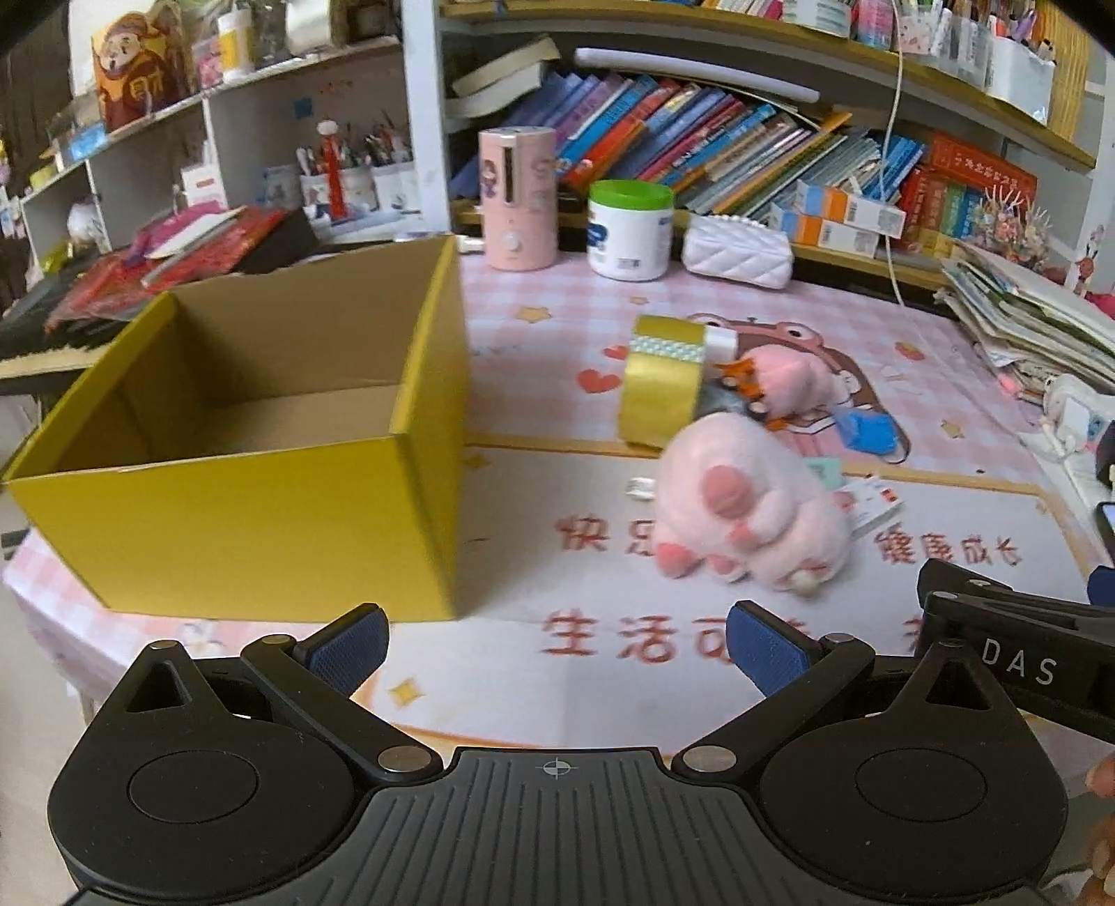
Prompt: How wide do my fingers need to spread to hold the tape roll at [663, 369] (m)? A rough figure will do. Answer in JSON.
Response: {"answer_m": 0.04}

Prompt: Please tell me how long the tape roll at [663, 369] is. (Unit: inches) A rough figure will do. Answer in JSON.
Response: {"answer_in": 3}

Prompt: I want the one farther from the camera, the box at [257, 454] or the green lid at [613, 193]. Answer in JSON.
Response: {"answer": "green lid"}

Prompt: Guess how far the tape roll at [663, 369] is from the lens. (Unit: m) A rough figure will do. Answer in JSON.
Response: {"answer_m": 0.29}

